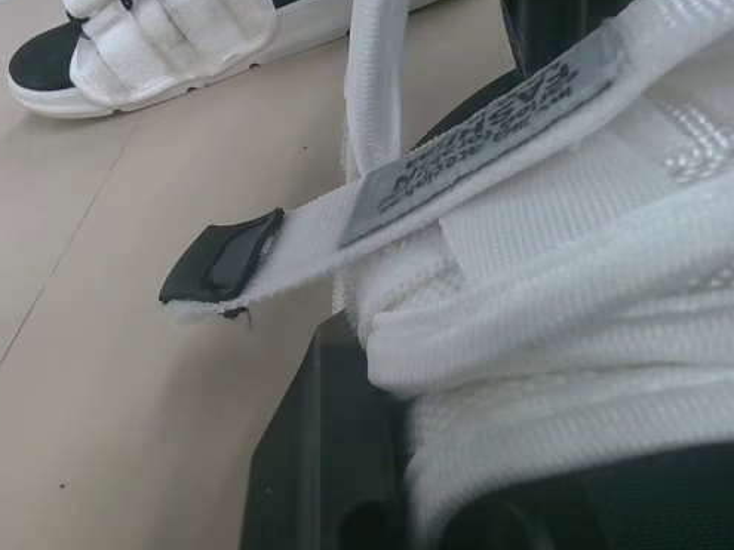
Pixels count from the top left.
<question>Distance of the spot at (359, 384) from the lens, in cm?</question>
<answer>~6.4 centimeters</answer>
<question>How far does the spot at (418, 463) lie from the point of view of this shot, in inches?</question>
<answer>~2.2 inches</answer>
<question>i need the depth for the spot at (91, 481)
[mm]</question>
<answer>~131 millimeters</answer>
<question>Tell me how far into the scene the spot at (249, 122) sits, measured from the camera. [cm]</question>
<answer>~24.4 centimeters</answer>
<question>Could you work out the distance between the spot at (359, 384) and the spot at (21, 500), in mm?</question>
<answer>~115 millimeters</answer>
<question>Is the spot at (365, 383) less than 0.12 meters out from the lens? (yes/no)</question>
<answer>yes</answer>
